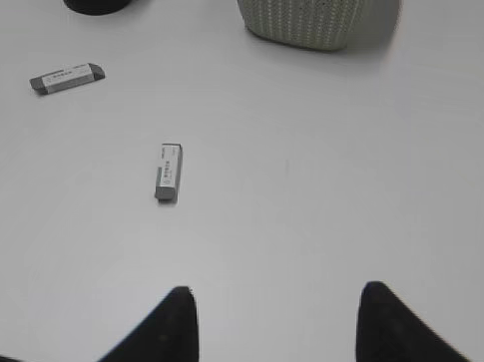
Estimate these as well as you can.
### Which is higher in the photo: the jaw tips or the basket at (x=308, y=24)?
The basket at (x=308, y=24)

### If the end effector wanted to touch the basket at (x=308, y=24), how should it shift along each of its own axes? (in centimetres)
Right by 3.5 cm, up by 5.0 cm, forward by 40.9 cm

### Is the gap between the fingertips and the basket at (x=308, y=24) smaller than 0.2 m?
No

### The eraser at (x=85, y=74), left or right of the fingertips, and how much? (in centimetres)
Left by 17.3 cm

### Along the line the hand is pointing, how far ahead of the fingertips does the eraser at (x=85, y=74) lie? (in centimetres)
37.6 cm

